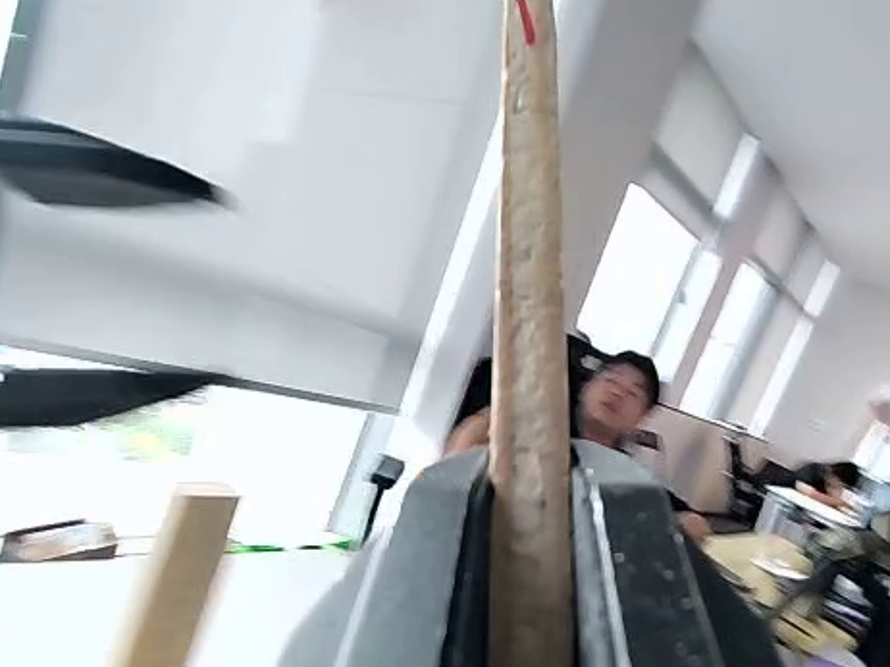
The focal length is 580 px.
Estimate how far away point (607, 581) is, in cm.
6.5
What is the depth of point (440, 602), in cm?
6.3
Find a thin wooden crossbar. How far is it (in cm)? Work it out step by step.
Pixel: (534, 292)
Edge pixels: (495, 349), (566, 348)
Span in pixels = √((566 - 495)² + (349 - 348)²) = 71 px
True span ≈ 1.1 cm
Depth = focal length × true span / span in pixels = 580 × 1.1 / 71 = 9.0 cm
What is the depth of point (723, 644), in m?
0.061
